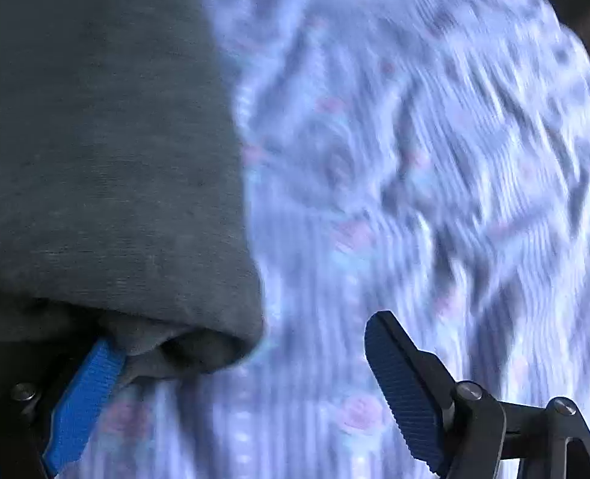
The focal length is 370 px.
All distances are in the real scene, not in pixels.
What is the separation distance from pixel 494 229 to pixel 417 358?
158 mm

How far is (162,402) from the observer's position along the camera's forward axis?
13.5cm

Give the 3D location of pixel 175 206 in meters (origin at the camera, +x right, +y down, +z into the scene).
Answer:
(-0.032, -0.009, 0.097)

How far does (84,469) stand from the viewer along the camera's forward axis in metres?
0.114

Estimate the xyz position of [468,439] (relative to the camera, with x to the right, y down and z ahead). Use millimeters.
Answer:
(31, 35, 53)

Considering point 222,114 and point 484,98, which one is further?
point 484,98

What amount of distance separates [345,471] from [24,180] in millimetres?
164

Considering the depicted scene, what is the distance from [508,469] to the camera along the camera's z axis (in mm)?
149

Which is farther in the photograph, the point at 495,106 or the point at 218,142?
the point at 495,106

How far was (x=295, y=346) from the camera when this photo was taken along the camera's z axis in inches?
6.16

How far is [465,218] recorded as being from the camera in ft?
0.660

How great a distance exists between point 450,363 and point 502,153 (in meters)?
0.154

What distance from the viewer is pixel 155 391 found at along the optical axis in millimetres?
136

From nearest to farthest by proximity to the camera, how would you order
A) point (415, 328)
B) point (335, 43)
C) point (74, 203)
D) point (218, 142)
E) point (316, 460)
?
point (74, 203)
point (218, 142)
point (316, 460)
point (415, 328)
point (335, 43)

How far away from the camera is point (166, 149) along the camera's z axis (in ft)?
0.342

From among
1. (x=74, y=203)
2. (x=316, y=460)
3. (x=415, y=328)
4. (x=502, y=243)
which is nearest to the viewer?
(x=74, y=203)

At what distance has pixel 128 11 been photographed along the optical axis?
0.383 feet

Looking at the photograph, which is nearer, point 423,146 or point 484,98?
point 423,146

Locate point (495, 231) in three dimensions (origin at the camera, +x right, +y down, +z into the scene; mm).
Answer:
(122, -3, 202)

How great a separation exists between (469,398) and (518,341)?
148mm

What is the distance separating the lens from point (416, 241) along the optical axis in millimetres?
190

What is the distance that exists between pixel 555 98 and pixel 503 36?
84mm

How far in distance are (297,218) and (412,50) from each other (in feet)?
0.600
